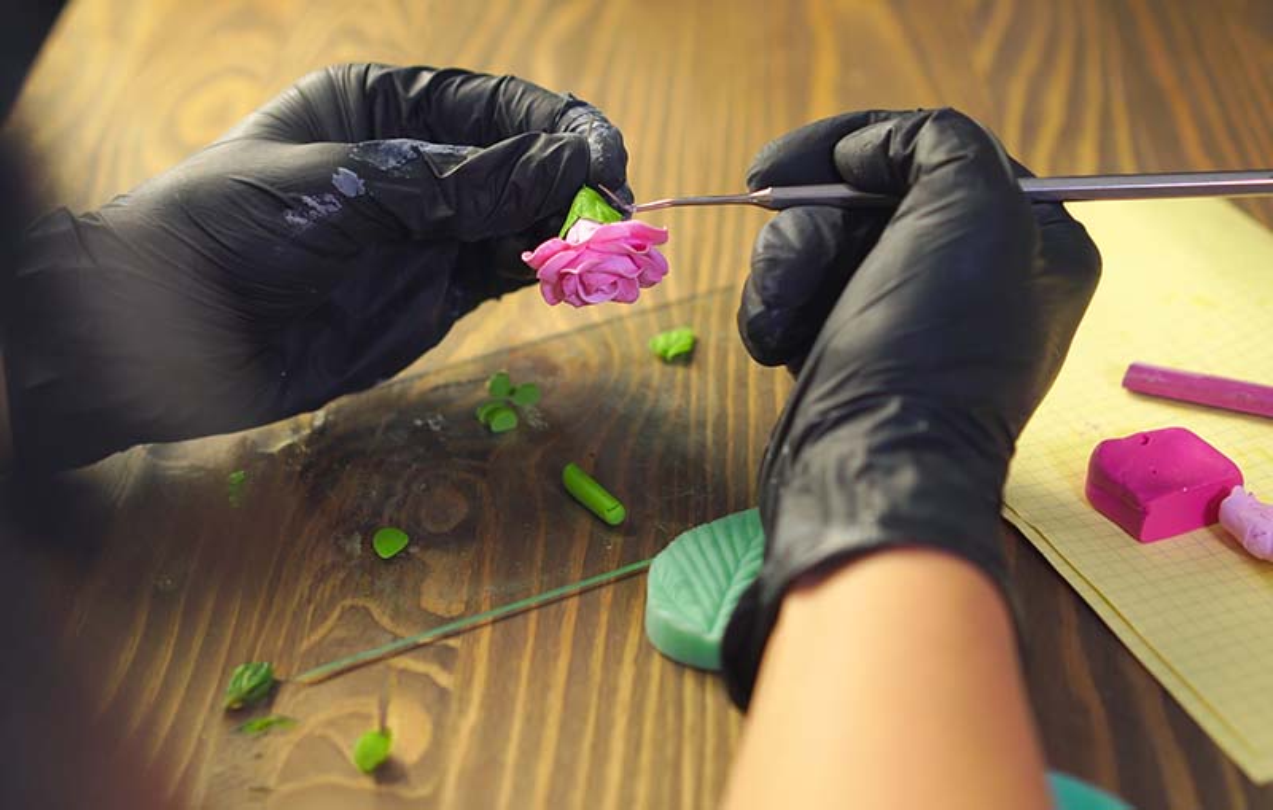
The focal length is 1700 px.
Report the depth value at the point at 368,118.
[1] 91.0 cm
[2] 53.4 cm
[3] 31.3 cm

2

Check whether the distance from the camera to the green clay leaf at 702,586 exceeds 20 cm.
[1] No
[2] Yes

2

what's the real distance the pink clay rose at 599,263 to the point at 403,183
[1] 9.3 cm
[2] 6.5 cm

2

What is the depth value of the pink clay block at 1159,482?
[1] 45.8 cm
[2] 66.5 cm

1

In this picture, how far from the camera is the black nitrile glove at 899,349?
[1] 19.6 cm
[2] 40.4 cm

2

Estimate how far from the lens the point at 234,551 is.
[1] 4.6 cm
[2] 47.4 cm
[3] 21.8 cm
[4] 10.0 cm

2

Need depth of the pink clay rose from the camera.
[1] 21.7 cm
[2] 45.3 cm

2

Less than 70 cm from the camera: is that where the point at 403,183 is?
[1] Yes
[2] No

1

